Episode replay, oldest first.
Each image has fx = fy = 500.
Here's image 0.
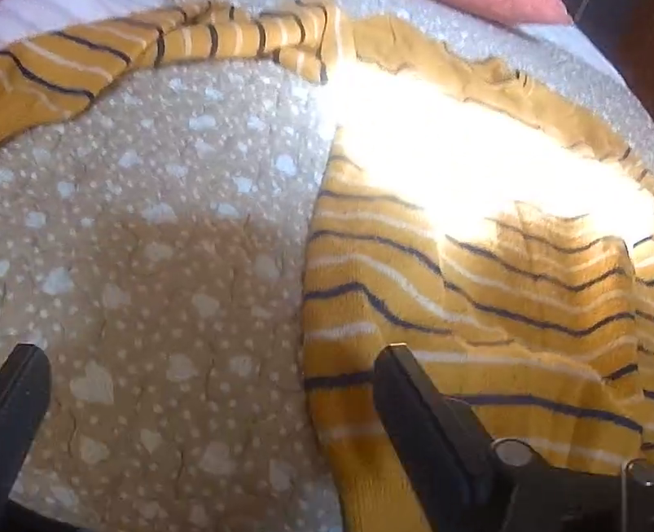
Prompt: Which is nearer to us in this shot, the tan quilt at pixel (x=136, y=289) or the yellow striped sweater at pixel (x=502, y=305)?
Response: tan quilt

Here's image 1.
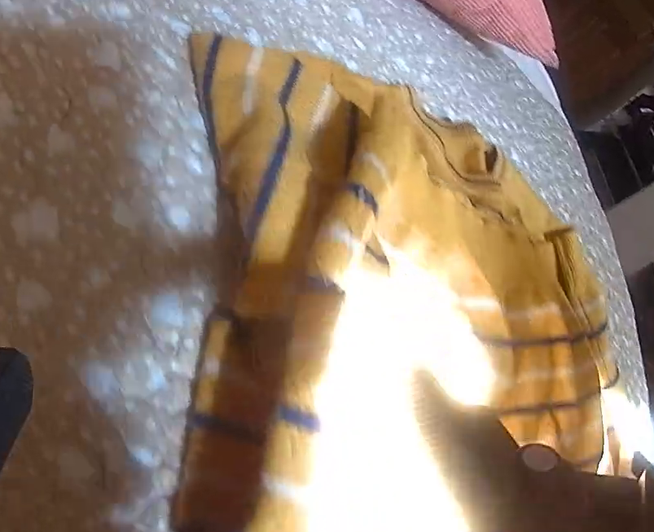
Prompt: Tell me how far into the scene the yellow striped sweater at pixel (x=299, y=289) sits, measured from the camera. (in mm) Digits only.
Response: 163

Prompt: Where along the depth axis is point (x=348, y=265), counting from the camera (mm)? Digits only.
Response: 166

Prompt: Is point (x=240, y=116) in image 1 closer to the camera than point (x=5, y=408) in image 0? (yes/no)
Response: no

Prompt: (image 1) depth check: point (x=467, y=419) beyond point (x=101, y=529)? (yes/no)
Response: no

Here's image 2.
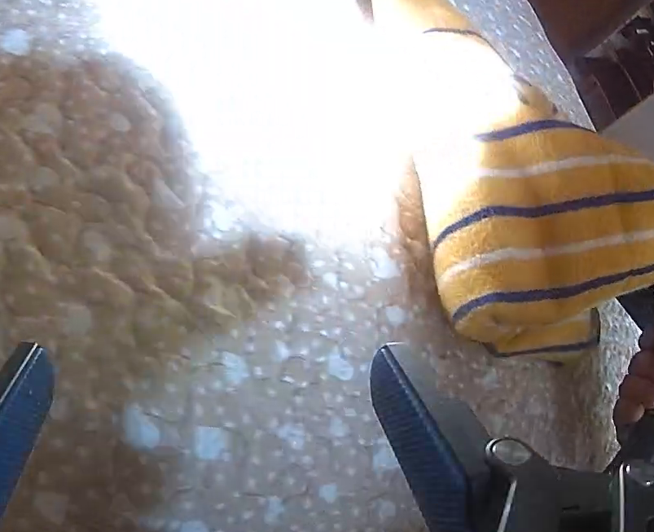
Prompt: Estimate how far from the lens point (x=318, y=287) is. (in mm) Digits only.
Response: 225

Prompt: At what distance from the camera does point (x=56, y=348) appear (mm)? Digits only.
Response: 141

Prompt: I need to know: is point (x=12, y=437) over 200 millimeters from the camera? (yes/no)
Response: no

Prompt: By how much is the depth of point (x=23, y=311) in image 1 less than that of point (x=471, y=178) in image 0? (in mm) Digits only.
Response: 249

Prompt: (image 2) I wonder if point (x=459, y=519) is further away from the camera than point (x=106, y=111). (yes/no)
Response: no

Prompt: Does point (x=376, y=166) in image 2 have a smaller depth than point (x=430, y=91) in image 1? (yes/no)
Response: yes

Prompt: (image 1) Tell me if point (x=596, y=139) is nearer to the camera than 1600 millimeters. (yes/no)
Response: no

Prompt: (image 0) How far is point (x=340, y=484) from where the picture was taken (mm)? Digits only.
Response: 189

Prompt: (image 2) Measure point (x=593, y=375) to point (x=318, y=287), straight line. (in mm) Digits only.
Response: 291

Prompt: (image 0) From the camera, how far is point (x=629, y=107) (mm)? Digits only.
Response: 762

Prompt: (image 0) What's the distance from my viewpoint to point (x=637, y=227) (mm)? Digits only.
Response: 415

